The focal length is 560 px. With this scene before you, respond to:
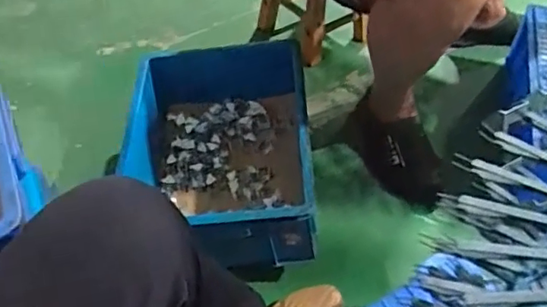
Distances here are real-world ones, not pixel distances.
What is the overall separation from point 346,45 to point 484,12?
287 mm

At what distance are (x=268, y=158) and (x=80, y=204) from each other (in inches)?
25.21

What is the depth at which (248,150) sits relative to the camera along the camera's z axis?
1047 millimetres

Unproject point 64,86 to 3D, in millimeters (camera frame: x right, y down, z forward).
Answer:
(-467, -150, 1256)

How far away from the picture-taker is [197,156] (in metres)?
1.028

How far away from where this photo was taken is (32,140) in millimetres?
1201

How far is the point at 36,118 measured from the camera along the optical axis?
1.163m

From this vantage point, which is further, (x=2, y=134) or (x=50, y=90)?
(x=50, y=90)

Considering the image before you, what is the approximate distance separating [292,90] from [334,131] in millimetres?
129

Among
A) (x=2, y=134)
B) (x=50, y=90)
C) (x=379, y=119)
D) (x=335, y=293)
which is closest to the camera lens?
(x=2, y=134)

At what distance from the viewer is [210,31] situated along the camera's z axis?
1.309 meters

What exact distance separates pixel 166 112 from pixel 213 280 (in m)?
0.590

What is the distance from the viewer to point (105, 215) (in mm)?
413

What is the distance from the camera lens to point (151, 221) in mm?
421

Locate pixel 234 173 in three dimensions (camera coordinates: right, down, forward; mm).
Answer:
(-70, 36, 1014)

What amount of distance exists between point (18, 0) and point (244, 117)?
741 millimetres

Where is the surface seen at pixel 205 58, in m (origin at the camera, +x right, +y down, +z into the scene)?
(-0.123, -0.173, 1.022)

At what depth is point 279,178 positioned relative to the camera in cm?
101.5

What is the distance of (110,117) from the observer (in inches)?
50.87

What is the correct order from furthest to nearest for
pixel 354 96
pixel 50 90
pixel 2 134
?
pixel 50 90 → pixel 354 96 → pixel 2 134

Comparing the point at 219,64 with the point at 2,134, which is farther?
the point at 219,64

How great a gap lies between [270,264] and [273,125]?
10.91 inches
